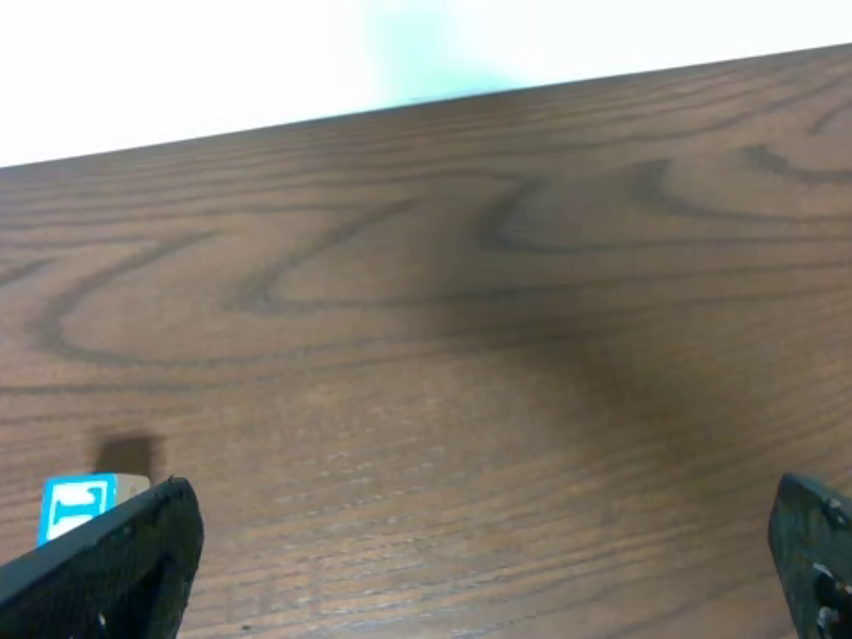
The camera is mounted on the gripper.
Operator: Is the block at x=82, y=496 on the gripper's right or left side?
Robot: left
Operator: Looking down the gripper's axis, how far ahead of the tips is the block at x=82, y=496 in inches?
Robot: 4.6 inches
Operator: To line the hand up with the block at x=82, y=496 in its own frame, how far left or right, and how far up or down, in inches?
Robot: left: 6.6 inches, down: 3.9 inches
